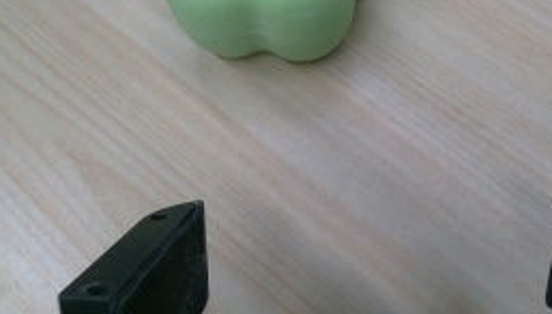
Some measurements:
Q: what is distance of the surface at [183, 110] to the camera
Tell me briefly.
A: The surface at [183, 110] sits 15.2 centimetres from the camera.
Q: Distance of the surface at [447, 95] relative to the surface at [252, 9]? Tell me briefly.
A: The distance of the surface at [252, 9] from the surface at [447, 95] is about 6.4 centimetres.
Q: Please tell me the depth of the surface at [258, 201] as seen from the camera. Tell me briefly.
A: The surface at [258, 201] sits 13.9 centimetres from the camera.
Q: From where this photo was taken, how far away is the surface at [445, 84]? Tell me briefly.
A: The surface at [445, 84] appears at a camera distance of 14.4 centimetres.
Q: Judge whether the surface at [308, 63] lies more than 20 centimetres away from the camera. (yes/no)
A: No.
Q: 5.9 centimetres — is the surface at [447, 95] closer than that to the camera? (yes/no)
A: No.
